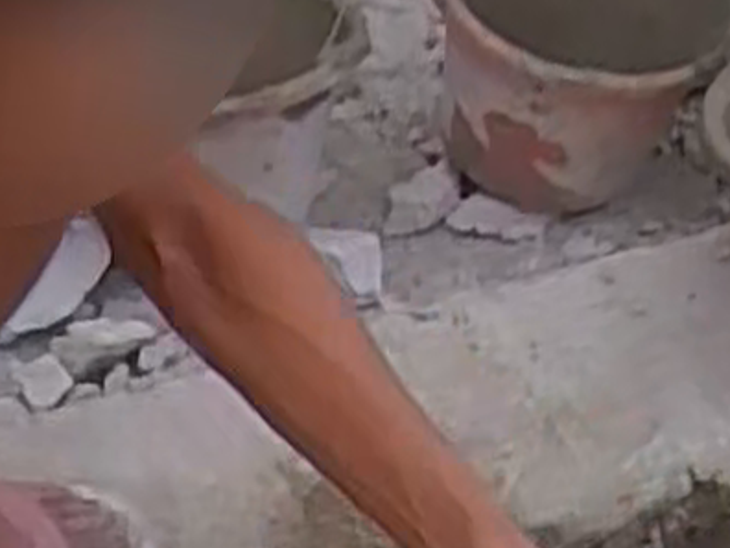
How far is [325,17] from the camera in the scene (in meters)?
1.136

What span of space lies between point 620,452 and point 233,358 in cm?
30.6

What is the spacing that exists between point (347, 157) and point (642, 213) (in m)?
0.307

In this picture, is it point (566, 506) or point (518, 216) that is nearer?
point (566, 506)

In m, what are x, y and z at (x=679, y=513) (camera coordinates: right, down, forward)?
(0.195, 0.149, 0.895)

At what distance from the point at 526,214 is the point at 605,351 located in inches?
8.80

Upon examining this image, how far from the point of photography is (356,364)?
66.8 centimetres

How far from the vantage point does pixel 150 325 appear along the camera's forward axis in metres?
1.092

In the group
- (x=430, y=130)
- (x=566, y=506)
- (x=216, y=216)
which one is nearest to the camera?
(x=216, y=216)

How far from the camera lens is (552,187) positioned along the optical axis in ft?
3.758

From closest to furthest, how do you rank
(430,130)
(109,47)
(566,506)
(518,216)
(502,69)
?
1. (109,47)
2. (566,506)
3. (502,69)
4. (518,216)
5. (430,130)

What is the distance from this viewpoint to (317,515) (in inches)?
34.78

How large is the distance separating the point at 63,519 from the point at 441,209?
0.465m

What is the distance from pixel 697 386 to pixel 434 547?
342 mm

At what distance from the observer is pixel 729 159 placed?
860 mm

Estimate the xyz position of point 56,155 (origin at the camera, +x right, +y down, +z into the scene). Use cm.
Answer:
(-10.3, -3.9, 48.5)

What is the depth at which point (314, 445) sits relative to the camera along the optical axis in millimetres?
676

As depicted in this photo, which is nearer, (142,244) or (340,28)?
(142,244)

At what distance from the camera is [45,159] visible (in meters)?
0.487

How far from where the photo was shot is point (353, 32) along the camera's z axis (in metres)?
1.101

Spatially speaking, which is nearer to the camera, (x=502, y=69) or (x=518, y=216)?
(x=502, y=69)

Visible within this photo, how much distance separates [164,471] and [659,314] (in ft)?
1.168

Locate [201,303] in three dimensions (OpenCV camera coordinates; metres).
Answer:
(-0.079, 0.014, 0.702)
